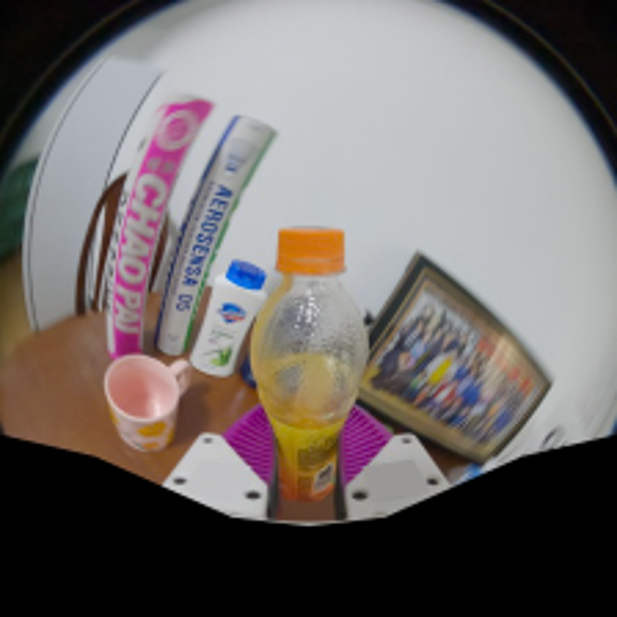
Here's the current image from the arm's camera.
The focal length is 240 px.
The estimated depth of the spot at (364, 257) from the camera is 52.8 centimetres.
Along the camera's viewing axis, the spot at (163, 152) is 17.2 centimetres out.
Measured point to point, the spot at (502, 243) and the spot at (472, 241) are 9.5 centimetres apart.
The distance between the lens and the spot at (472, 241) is 44.9 centimetres.
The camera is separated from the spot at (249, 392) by 41.0 centimetres.
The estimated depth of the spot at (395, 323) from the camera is 47.1 centimetres.
